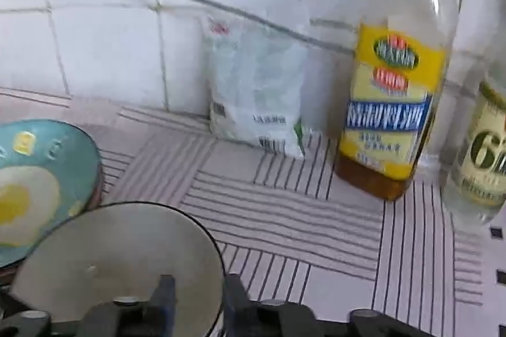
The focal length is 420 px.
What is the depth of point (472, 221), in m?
0.34
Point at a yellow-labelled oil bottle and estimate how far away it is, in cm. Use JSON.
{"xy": [409, 23], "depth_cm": 27.1}
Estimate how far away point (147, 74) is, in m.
0.48
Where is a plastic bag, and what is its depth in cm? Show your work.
Pixel: (257, 67)
Opposite edges: (210, 85), (301, 88)
Size in the image = √((301 - 210)² + (88 - 85)²) = 91 px
Physical size ≈ 8.8 cm
Depth = focal length · physical size / size in the image = 420 · 8.8 / 91 = 40.6 cm
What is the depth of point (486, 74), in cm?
28.0
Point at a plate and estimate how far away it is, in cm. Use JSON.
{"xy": [14, 179], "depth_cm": 38.4}
